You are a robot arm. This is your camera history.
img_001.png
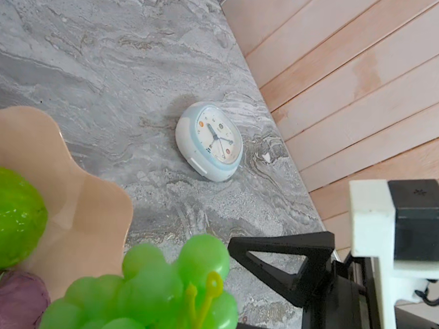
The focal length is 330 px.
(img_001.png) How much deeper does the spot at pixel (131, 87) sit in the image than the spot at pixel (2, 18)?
It's 75 millimeters deeper.

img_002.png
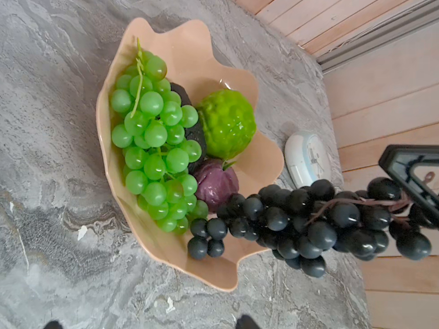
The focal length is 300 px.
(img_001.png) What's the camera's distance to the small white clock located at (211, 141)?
That's 445 millimeters.

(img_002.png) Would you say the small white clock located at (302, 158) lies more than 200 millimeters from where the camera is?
yes

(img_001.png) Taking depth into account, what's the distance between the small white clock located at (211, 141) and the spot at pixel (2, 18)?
Looks like 252 millimeters.

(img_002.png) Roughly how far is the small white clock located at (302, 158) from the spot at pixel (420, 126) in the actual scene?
Roughly 339 millimeters in a straight line.

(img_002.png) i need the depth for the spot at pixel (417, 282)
About 707 millimeters from the camera.

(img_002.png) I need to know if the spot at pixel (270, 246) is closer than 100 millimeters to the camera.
no

